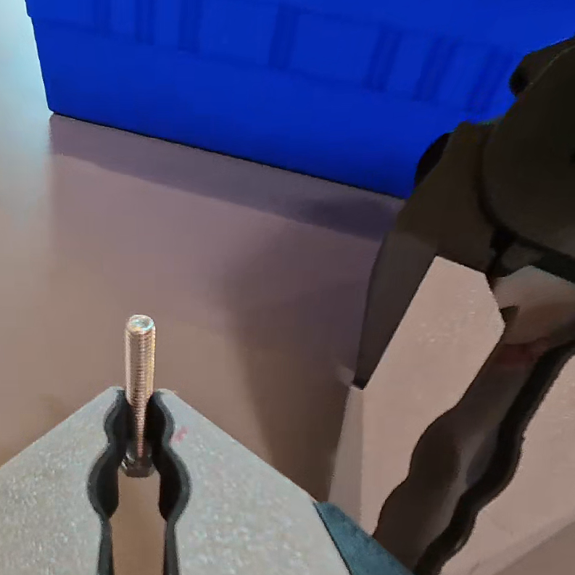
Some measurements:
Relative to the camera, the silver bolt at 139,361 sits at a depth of 11.6 centimeters.
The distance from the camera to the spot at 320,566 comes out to 8.0 centimeters.
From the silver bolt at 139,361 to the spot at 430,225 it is 9.6 centimeters.
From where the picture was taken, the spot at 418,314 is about 17.7 centimeters away.
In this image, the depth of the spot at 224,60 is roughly 33.1 centimeters.
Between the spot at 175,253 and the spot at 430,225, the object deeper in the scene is the spot at 175,253.
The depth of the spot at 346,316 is 28.4 centimeters.
